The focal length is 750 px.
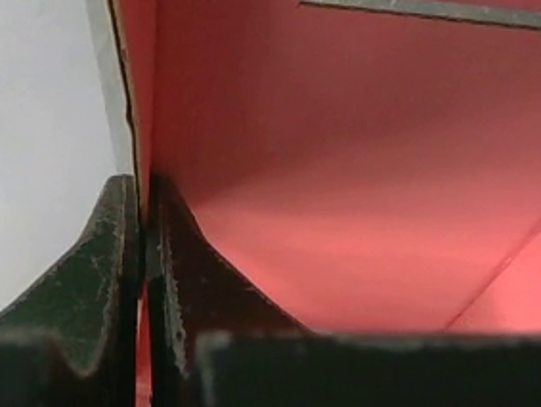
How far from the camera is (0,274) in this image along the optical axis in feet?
2.371

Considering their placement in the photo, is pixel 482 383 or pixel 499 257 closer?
pixel 482 383

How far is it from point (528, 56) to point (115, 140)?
607mm

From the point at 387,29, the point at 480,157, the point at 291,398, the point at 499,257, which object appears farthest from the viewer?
the point at 499,257

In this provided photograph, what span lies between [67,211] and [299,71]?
639 mm

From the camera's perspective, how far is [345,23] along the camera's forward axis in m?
0.119

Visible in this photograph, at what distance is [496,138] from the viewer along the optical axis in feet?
0.476

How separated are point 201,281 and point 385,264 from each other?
10.0cm

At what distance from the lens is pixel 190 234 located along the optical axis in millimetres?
114

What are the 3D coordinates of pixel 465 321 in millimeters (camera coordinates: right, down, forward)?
(47, 28, 196)

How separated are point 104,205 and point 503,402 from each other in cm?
10.0

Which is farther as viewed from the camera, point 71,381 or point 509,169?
point 509,169

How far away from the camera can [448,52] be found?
0.125m

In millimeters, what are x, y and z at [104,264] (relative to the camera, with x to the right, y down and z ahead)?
(-22, 8, 99)

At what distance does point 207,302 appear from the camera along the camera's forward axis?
89mm

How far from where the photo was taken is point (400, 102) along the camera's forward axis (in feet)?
0.448

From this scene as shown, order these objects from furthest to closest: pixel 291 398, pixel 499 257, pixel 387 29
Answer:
1. pixel 499 257
2. pixel 387 29
3. pixel 291 398

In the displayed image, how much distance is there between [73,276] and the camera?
0.095m

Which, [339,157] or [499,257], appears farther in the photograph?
[499,257]

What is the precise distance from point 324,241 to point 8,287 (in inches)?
24.25

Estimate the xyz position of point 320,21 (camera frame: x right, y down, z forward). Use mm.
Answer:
(8, -29, 119)

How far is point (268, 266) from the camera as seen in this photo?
0.618ft

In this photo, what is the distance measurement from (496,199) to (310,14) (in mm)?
65
